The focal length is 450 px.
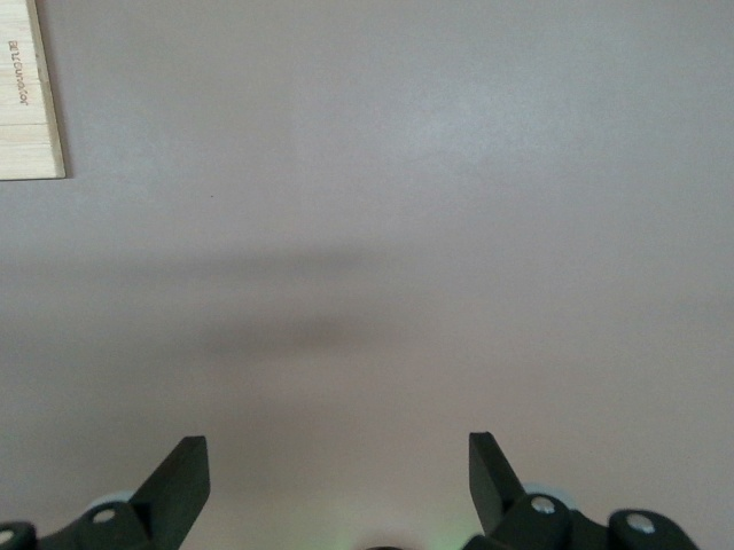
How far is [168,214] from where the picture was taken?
1.840 ft

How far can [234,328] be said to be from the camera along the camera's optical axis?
0.590 meters

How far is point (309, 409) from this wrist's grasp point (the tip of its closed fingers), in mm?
469

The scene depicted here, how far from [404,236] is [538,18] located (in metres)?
0.286

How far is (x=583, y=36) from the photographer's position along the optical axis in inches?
19.34

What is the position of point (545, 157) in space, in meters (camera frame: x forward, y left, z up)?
(0.522, -0.207, 0.141)

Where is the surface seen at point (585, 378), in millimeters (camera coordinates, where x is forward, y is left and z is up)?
(579, -283, -134)

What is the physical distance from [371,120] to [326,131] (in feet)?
0.179

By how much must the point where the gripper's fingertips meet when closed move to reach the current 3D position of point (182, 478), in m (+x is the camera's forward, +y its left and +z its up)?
(-0.035, 0.044, 0.001)

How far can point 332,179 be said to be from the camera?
1.773ft

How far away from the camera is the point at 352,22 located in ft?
1.644

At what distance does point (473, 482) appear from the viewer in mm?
146

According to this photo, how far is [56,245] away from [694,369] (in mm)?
847

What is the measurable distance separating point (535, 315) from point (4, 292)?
0.708 m

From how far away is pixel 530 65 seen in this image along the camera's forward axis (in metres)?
0.501

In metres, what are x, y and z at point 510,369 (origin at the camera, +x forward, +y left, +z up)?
(0.582, -0.185, -0.122)

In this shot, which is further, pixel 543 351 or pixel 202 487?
pixel 543 351

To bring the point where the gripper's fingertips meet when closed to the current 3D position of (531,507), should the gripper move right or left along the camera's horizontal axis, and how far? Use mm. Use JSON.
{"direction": "right", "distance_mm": 49}

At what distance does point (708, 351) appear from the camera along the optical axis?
562mm

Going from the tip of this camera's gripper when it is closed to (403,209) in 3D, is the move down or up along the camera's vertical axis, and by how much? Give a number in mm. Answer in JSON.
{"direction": "up", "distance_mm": 143}

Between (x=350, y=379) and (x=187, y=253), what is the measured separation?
270 mm

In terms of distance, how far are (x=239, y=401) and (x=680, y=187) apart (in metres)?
0.624

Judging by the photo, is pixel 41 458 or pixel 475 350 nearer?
pixel 475 350

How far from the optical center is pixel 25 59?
510 mm

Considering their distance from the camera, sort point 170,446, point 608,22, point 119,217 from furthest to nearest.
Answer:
point 170,446 > point 119,217 > point 608,22

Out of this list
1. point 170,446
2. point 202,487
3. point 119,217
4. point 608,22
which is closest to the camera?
point 202,487

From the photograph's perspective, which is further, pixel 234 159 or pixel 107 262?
pixel 107 262
